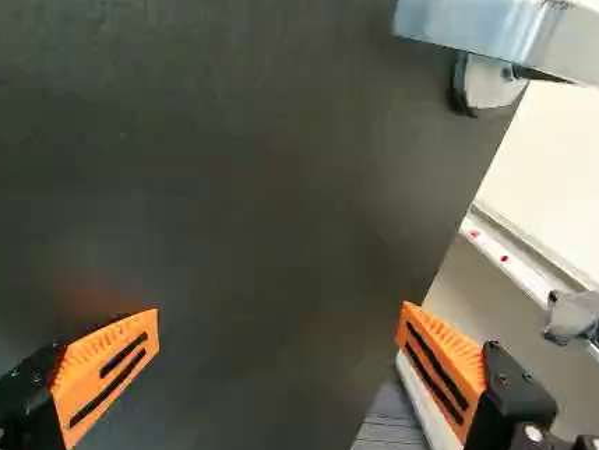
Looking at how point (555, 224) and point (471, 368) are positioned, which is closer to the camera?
point (471, 368)

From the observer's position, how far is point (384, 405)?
3.758 ft

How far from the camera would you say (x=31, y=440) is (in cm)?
9.2

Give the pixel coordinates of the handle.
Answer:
(520, 34)

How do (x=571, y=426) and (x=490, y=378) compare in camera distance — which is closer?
(x=490, y=378)

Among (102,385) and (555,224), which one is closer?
(102,385)

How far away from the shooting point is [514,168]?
83.3cm

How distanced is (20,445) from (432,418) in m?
1.201

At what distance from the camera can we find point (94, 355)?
0.414 ft

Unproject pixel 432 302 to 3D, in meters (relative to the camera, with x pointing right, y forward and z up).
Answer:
(0.483, 1.272, -0.288)

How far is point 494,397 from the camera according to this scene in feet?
0.390

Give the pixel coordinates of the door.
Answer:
(158, 139)

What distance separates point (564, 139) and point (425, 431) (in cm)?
88.6

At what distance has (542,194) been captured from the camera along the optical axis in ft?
2.457

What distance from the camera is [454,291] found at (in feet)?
3.848

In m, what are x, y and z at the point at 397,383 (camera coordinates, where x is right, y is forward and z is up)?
(0.353, 1.239, -0.583)

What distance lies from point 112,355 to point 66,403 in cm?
3.2

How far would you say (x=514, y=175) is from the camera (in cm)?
82.9
